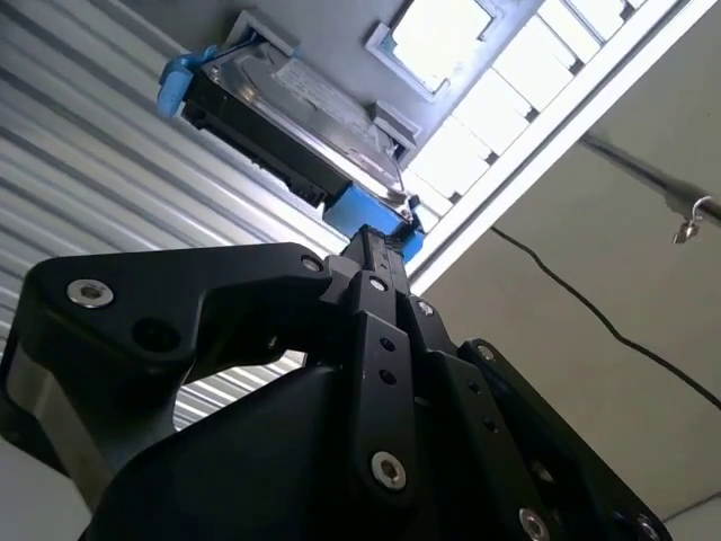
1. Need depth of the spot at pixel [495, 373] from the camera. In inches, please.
4.1 in
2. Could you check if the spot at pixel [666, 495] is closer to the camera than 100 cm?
no
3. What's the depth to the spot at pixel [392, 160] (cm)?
22.9 cm
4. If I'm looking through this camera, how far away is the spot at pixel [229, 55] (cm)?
18.1 cm
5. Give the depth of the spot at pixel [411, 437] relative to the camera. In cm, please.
7.0 cm
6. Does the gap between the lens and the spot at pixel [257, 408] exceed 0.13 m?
no
